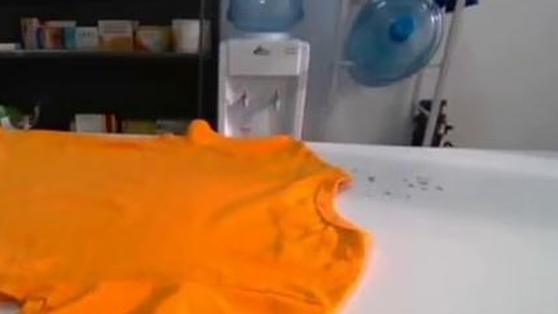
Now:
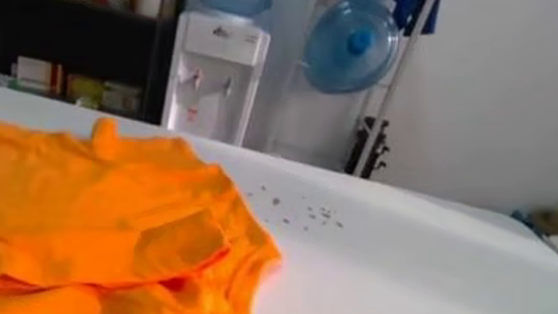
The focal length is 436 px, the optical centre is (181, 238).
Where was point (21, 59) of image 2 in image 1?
[78, 117]
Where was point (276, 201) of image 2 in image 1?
[371, 179]
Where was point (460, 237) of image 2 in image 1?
out of view
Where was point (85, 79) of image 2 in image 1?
[138, 122]
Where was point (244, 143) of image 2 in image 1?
hidden
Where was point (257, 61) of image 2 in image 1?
[301, 69]
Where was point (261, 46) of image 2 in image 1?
[303, 55]
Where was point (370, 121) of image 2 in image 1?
[427, 104]
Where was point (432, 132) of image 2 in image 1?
[496, 101]
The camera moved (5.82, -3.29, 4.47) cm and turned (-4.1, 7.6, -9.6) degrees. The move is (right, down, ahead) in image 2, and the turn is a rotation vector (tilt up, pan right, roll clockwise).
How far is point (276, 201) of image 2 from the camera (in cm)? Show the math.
In image 1: (371, 179)
Lens distortion: small
Corrected for the turn = (371, 179) rotated by (4.1, -7.6, 9.6) degrees = (317, 177)
Shift in x = 317 − 276 = 41 px
Pixels from centre = 317 − 181 = 136 px
Depth = (focal length × move right − pixels from centre × move ahead) / shift = (436 × 5.82 − 136 × 4.47) / 41 = (2537.52 − 607.92) / 41 = 1929.6 / 41 = 47.1 cm
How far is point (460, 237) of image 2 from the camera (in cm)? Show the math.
In image 1: out of view, so can't triangulate
Estimated depth ≈ 49.5 cm
